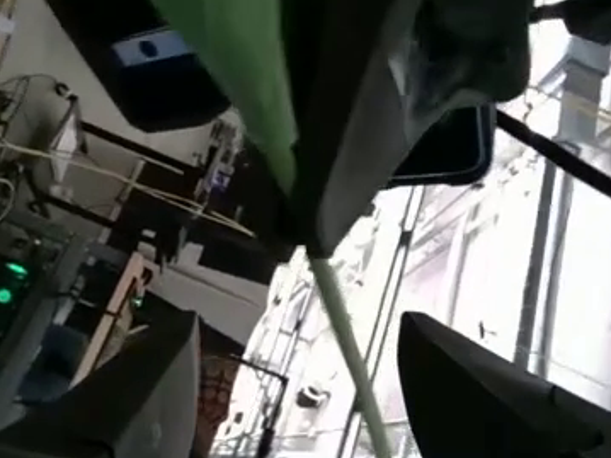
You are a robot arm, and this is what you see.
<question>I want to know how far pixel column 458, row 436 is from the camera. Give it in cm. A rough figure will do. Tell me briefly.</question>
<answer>Measured from the camera, pixel column 458, row 436 is 8 cm away.</answer>
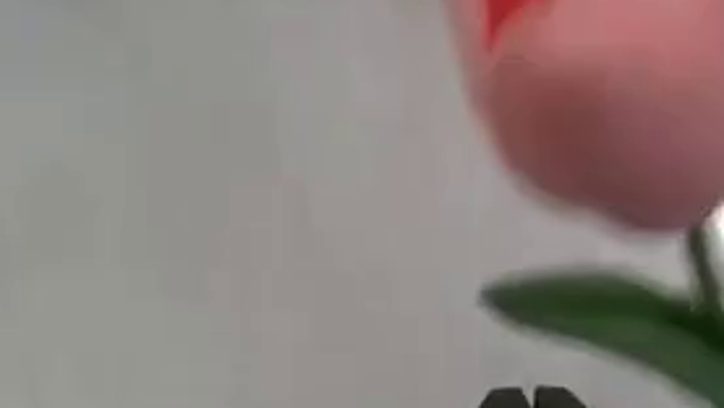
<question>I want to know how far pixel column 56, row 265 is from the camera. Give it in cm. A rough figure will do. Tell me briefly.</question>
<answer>Measured from the camera, pixel column 56, row 265 is 46 cm away.</answer>
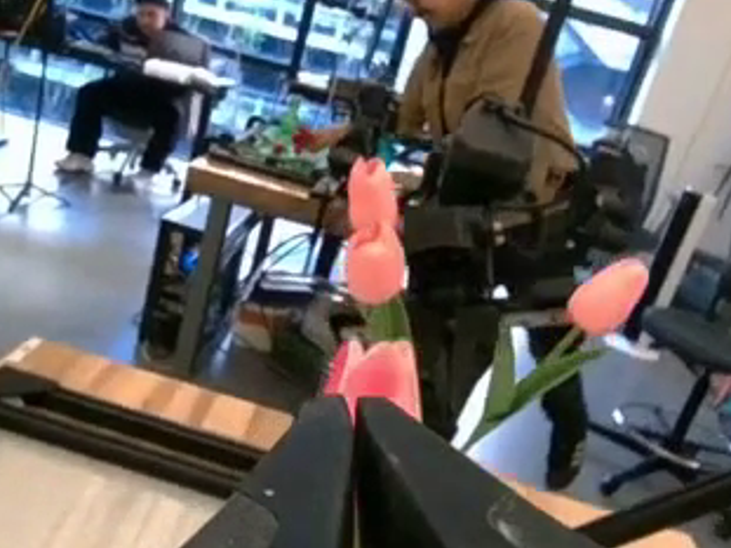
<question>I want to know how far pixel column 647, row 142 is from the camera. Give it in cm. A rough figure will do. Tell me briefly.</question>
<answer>Measured from the camera, pixel column 647, row 142 is 450 cm away.</answer>
